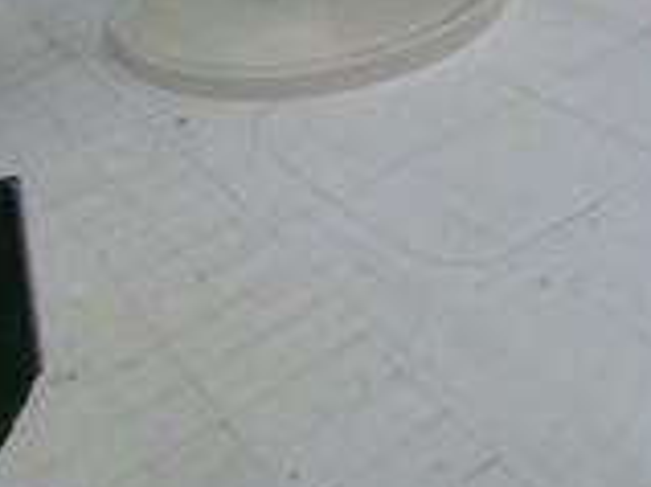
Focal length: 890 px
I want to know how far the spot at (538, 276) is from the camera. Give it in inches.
Around 10.9 in
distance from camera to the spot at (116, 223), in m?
Around 0.333 m
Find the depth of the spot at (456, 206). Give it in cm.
Around 31.1 cm
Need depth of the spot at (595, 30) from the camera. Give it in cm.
Around 39.4 cm
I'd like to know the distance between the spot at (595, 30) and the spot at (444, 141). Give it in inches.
Around 4.2 in
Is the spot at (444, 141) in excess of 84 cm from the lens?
No
